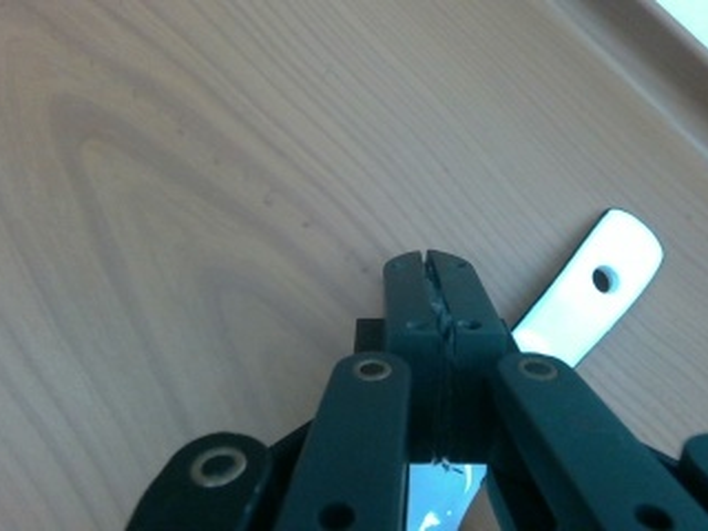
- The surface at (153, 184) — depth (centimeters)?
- 12.6 centimeters
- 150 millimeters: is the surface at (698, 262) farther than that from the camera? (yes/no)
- no
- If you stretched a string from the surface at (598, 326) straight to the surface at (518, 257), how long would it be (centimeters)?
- 2.4 centimeters
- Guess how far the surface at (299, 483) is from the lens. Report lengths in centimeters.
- 5.1 centimeters
